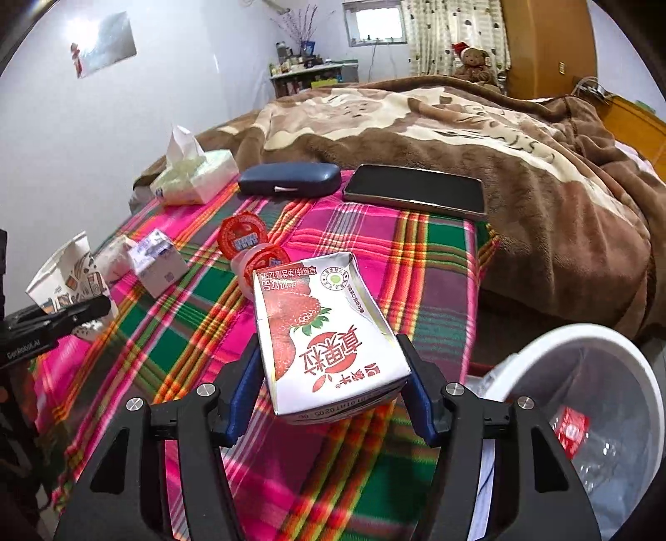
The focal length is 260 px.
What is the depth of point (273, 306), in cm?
10.7
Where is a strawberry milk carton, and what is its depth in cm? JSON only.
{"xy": [325, 325], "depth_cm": 10.0}
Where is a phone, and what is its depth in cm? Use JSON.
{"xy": [416, 189], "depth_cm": 25.6}
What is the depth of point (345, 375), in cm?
8.5
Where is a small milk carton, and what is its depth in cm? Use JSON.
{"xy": [156, 262], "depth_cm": 21.0}
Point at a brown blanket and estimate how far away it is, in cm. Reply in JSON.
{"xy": [500, 137], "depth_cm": 50.5}
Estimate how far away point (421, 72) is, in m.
1.640
